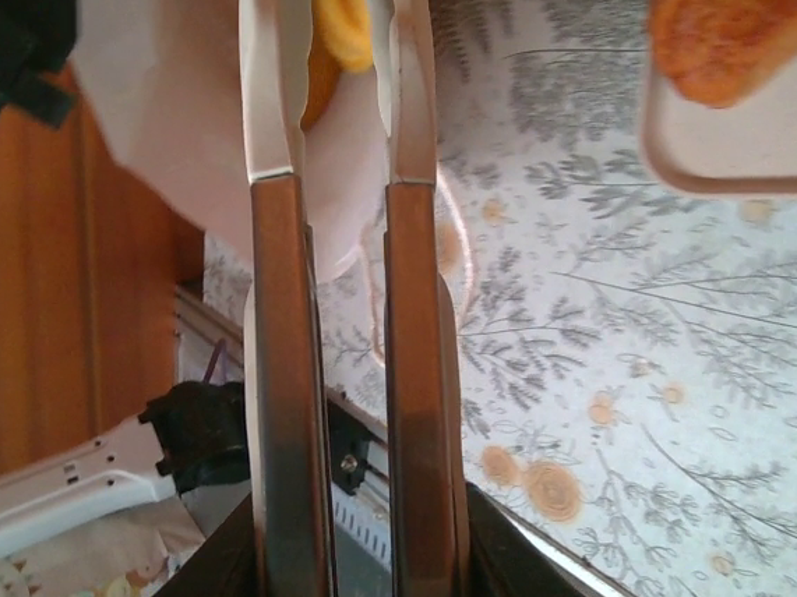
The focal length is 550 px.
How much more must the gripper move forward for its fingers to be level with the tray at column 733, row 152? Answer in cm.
Roughly 18.3 centimeters.
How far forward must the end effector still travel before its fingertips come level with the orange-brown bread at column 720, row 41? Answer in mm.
About 179 millimeters along the axis.
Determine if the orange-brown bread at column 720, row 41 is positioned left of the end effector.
No.
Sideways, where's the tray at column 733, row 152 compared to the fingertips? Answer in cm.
Looks like 17.0 centimeters to the right.
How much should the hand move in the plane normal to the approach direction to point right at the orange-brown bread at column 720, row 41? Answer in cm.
Go 14.8 centimeters to the right and 7.8 centimeters up.
